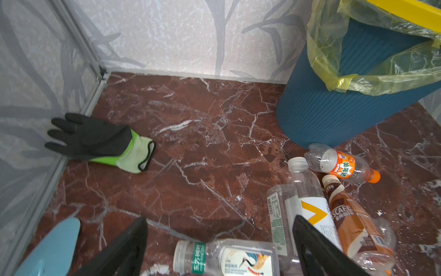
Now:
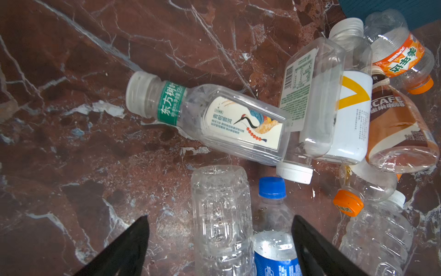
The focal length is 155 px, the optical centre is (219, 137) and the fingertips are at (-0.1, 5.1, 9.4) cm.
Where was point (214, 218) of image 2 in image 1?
out of view
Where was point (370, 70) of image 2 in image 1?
[320, 189]
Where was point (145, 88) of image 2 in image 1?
[184, 254]
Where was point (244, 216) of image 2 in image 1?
out of view
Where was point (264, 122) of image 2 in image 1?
[258, 259]
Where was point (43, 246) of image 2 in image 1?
out of view
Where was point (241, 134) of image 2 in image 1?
[245, 274]
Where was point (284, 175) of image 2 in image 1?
out of view
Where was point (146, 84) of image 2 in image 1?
[184, 251]
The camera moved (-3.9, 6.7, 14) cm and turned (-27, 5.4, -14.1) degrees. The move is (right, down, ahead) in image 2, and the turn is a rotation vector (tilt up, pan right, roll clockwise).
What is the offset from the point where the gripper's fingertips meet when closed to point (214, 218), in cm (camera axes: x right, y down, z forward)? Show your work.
In image 1: out of view, so can't triangulate
Estimated depth ≈ 14.0 cm
Right of the camera ≈ -0.4 cm
Down from the camera ≈ 6.8 cm
Offset = (right, down, depth) - fingertips = (-0.4, 6.8, 14.0) - (-0.1, 5.1, 9.4) = (-0.3, 1.7, 4.6) cm
Would the fingertips close on that exact spot? no
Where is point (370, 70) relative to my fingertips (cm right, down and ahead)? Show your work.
In image 1: (320, 189)
Lens distortion: small
Corrected for the turn = (320, 189) rotated by (27, -5.4, 14.1) degrees = (289, 133)
Disparity in x = 289 - 370 = -81 px
Pixels from centre = 289 - 219 = 70 px
Depth = (focal length * move right - pixels from centre * move ahead) / disparity = (155 * (-3.9) - 70 * 14) / (-81) = (-604.5 - 980) / (-81) = -1584.5 / (-81) = 19.6 cm
Right of the camera ≈ 19.1 cm
Down from the camera ≈ -7.9 cm
Offset = (right, down, depth) - fingertips = (19.1, -7.9, 19.6) - (-0.1, 5.1, 9.4) = (19.2, -13.0, 10.2) cm
Would the fingertips close on that exact spot? no
